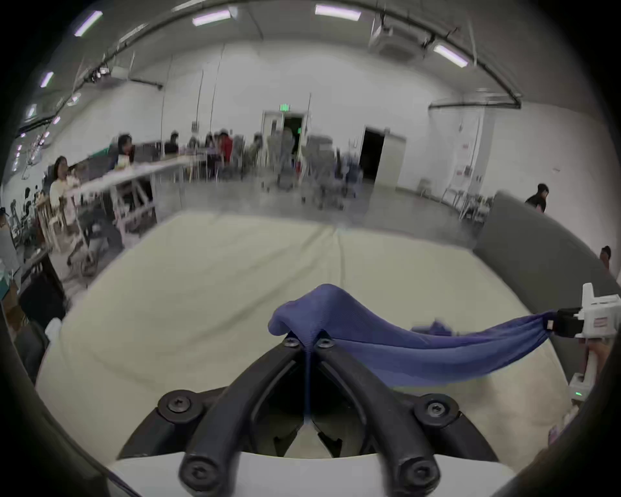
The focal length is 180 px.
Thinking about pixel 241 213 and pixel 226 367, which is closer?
pixel 226 367

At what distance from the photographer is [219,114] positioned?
15.914ft

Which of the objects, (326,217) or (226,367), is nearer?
(226,367)

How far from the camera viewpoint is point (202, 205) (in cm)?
239.2

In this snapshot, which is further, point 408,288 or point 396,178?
point 396,178

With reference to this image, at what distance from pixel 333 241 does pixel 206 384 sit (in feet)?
2.295

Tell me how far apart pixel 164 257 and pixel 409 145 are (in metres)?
7.679

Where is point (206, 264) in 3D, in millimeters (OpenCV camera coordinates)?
(-343, 48, 549)

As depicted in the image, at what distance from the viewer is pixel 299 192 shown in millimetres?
3580

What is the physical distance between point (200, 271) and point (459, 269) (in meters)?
1.162

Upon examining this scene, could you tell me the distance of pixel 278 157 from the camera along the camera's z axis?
10.156 ft

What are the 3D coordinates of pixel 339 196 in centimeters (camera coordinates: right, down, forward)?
(60.4, -110.9, 371.2)

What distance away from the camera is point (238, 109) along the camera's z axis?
4865 mm

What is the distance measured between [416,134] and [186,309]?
7.956 meters

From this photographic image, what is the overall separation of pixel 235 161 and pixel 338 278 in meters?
4.179

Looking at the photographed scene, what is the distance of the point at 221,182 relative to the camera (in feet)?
12.505

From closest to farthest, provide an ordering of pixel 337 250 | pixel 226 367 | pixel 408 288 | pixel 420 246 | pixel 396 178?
pixel 226 367
pixel 408 288
pixel 337 250
pixel 420 246
pixel 396 178

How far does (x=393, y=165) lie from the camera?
6.039m

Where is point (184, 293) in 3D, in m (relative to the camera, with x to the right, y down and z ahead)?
(-0.347, 0.121, 0.423)

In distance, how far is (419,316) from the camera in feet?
1.540

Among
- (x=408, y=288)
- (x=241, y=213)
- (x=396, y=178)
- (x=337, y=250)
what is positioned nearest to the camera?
(x=408, y=288)

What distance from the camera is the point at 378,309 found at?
1.595ft

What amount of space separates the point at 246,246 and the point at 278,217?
1.645 metres
